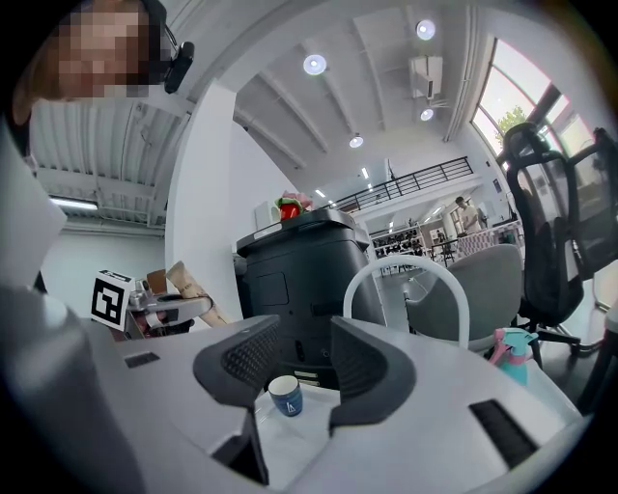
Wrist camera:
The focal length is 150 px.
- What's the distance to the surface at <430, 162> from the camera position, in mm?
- 4195 millimetres.
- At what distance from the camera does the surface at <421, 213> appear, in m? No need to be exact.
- Roughly 5.10 metres from the viewpoint.
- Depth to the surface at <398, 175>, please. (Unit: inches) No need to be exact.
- The depth is 204 inches.
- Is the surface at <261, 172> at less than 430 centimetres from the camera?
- yes
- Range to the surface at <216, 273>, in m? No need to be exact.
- 0.50 metres or so.
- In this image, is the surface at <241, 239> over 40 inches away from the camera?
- no
